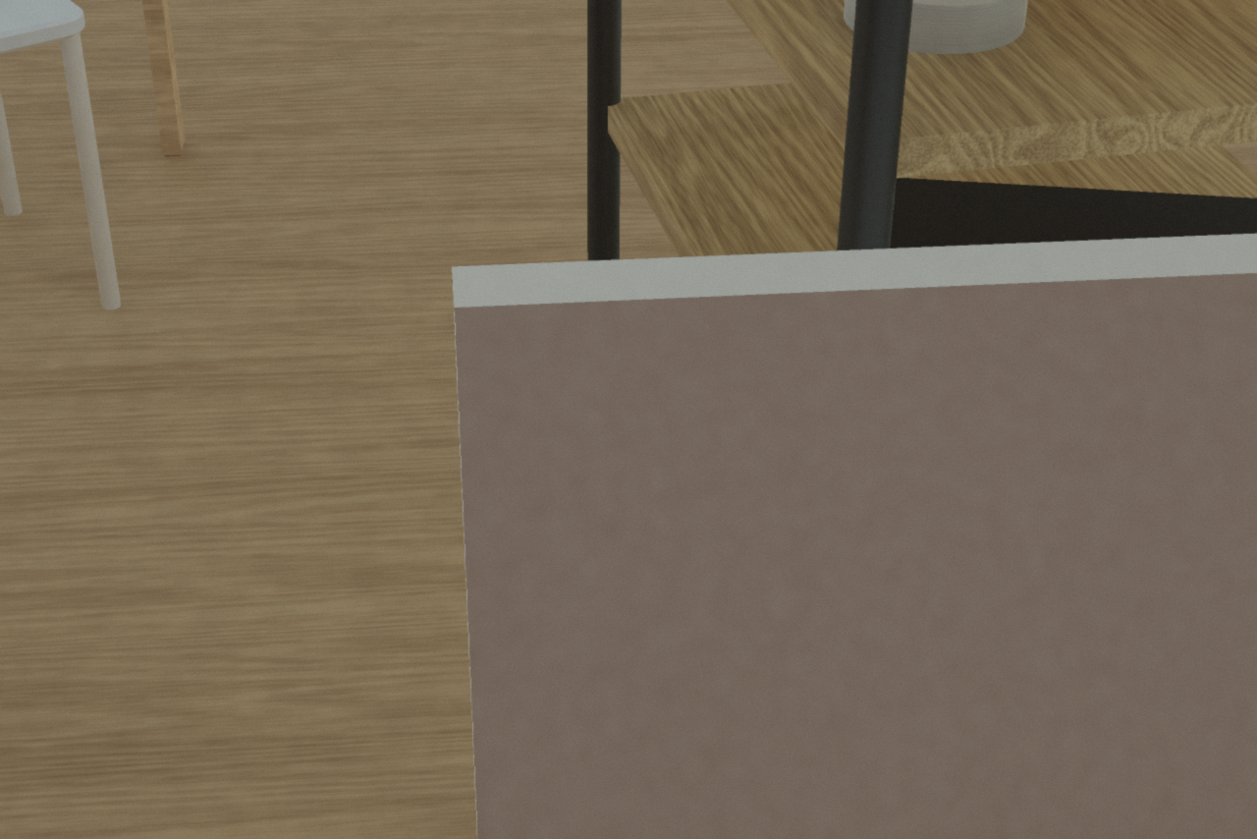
Operator: Is it point 626,63 or point 363,404 that's closer to the camera? Answer in a sentence.
Robot: Looking at point 626,63 and point 363,404, the camera sits closer to point 363,404.
Operator: Between point 497,214 and point 645,326, what's closest to the camera? Answer in a sentence.
Robot: In the comparison between point 497,214 and point 645,326, the closer to the camera is point 645,326.
Operator: Judging from the image, how far is point 626,63 from point 363,404? Roughly is fine. Answer in a sentence.
Robot: The distance of point 626,63 from point 363,404 is about 1.3 m.
Operator: Say the depth of point 1244,566. Roughly is fine. Answer in a sentence.
Robot: The distance between the lens and point 1244,566 is 0.5 m.
Operator: Could you estimate how far point 1020,168 is from the camera? Roughly is fine. Answer in a sentence.
Robot: The camera is separated from point 1020,168 by 1.0 m.
Operator: What depth does the camera see point 639,205 at? Roughly is fine. Answer in a sentence.
Robot: Seen from the camera, point 639,205 lies at a depth of 3.2 m.
